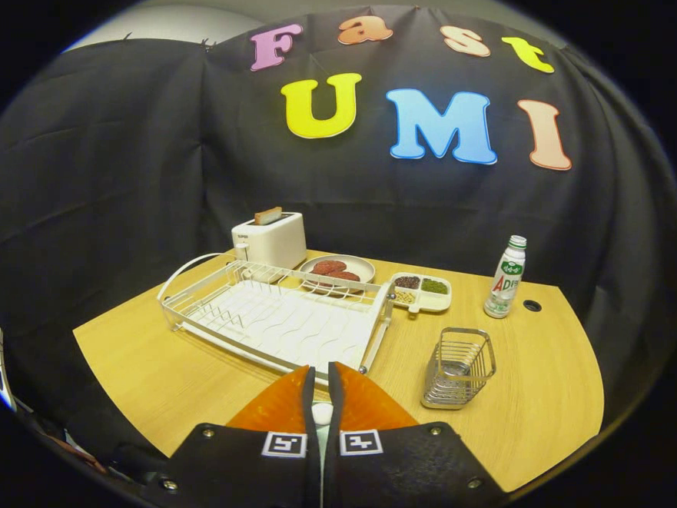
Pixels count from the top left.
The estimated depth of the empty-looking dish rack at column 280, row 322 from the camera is 17.4 in.
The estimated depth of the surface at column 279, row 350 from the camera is 14.4 in.
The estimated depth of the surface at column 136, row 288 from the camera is 27.7 in.
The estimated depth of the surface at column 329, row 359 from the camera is 13.7 in.
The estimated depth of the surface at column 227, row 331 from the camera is 15.8 in.
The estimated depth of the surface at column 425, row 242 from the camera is 31.3 in.
